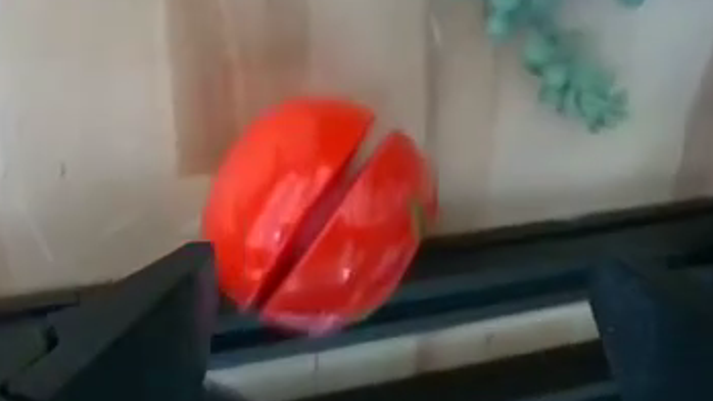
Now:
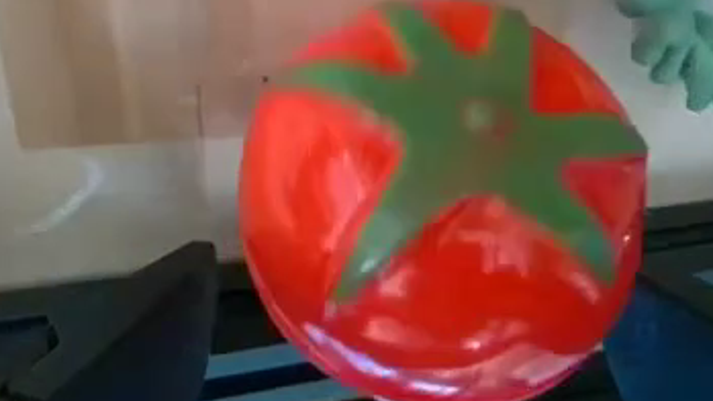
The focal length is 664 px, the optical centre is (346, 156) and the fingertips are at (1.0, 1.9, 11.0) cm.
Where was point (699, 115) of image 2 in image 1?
[601, 137]
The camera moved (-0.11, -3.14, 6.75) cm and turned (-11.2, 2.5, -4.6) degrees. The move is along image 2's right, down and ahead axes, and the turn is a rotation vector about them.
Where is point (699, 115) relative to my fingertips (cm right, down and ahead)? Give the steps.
In image 1: (601, 137)
Lens distortion: small
Without the rotation = (601, 137) rotated by (11.2, -2.5, 4.6) degrees = (579, 26)
Disparity in x = 579 - 699 = -120 px
Pixels from centre = 579 - 346 = 233 px
Depth = (focal length · move right - pixels from centre · move ahead) / disparity = (664 · (-0.11) - 233 · 6.75) / (-120) = (-73.04 - 1572.75) / (-120) = -1645.79 / (-120) = 13.7 cm
Right of the camera = (x - centre x) · depth / focal length = (699 - 346) · 13.7 / 664 = 7.3 cm
Down from the camera = (y - centre y) · depth / focal length = (115 - 156) · 13.7 / 664 = -0.8 cm
From the fingertips = (right, down, depth) - fingertips = (7.3, -0.8, 13.7) - (1.0, 1.9, 11.0) = (6.3, -2.7, 2.7) cm
Would closing now pinch that exact spot? no
